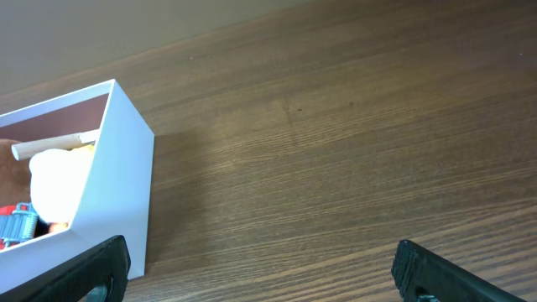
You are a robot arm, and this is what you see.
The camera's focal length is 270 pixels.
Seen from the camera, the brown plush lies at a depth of 26.6 centimetres.
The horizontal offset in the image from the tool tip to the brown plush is 24.9 centimetres to the left.
